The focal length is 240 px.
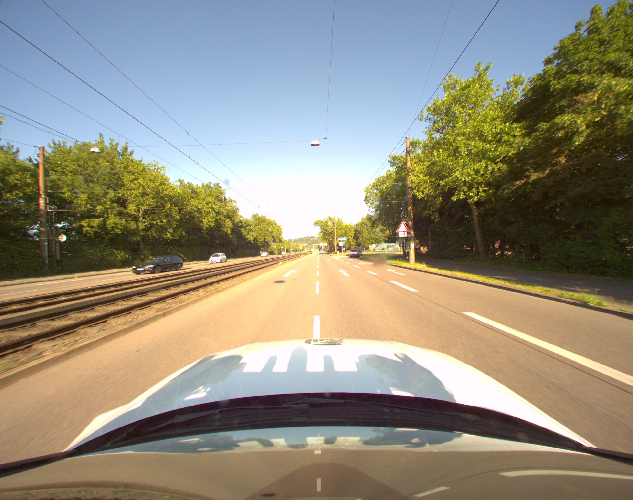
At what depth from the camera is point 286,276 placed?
14.0 m

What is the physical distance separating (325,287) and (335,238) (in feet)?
206

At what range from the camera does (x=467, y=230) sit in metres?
23.2

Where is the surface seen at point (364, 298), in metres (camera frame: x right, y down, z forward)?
(1.37, 1.54, 7.42)

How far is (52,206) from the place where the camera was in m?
22.1

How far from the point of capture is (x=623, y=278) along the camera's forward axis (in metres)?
8.98

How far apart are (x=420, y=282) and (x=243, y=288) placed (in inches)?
304

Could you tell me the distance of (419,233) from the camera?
37882 mm

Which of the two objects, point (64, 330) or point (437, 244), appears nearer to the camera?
point (64, 330)

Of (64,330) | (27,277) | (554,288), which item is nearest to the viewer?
(64,330)

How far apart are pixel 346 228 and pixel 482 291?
66.3m

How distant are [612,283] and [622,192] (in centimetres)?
316

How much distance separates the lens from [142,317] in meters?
5.21

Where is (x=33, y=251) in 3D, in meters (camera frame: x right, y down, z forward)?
(-25.12, 0.24, 20.72)

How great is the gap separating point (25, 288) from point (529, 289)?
24.7m

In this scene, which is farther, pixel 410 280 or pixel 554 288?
pixel 410 280

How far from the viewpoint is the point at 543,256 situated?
1305 cm

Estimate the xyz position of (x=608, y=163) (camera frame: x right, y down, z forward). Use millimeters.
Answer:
(11216, -3276, 9240)

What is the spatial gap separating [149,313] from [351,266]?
17.9 metres

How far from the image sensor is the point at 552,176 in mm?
10846

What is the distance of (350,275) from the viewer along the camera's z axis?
14.0m

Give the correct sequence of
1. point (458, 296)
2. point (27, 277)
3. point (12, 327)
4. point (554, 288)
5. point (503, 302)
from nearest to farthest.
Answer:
point (12, 327), point (503, 302), point (458, 296), point (554, 288), point (27, 277)

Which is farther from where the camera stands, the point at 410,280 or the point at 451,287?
the point at 410,280
